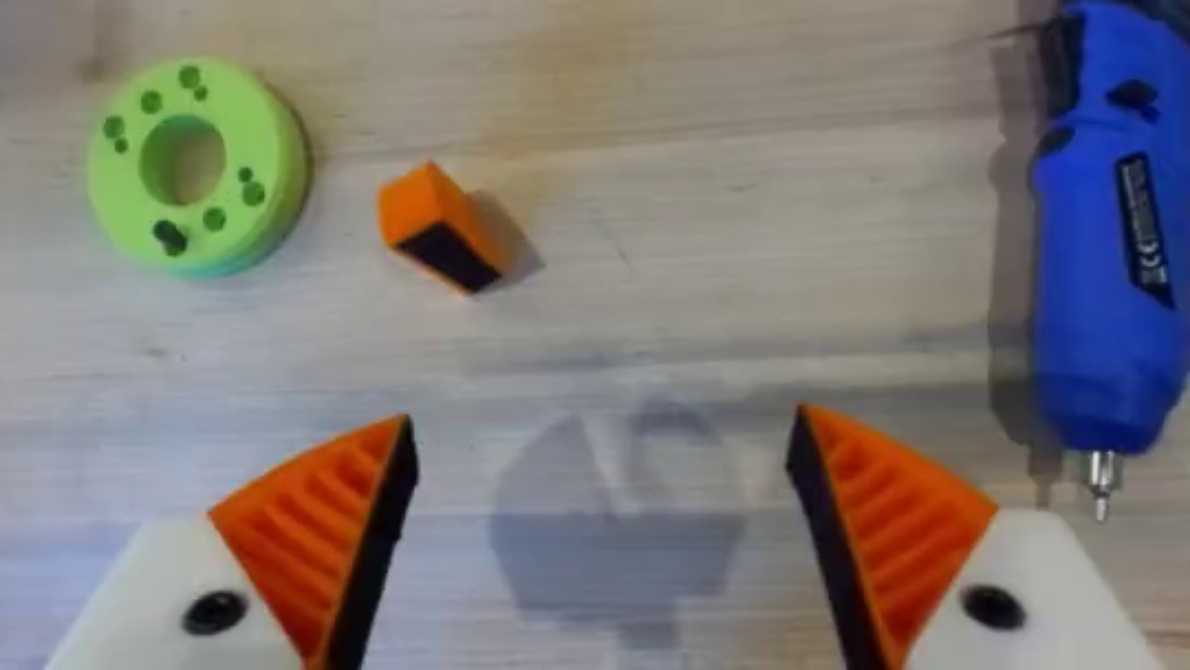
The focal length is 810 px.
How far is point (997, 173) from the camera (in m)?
0.305
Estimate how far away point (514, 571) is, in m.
0.321
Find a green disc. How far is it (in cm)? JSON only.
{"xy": [208, 234], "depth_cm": 32.3}
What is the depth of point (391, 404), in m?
0.331
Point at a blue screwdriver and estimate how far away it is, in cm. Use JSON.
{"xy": [1122, 168], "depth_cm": 26.1}
